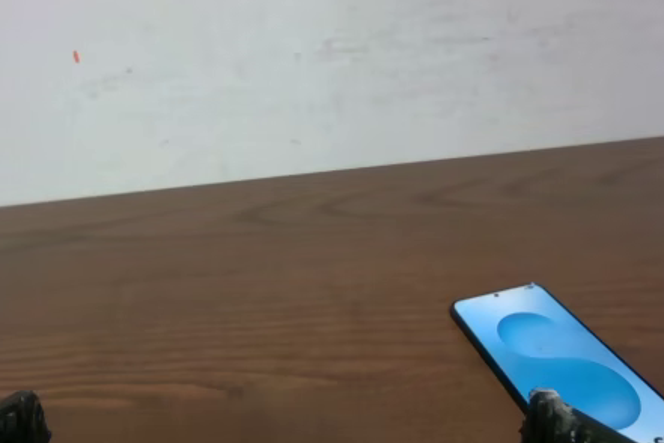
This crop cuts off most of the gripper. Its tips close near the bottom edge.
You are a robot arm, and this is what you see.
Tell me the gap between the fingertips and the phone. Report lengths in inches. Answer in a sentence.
The gap from the gripper tips to the phone is around 10.8 in.

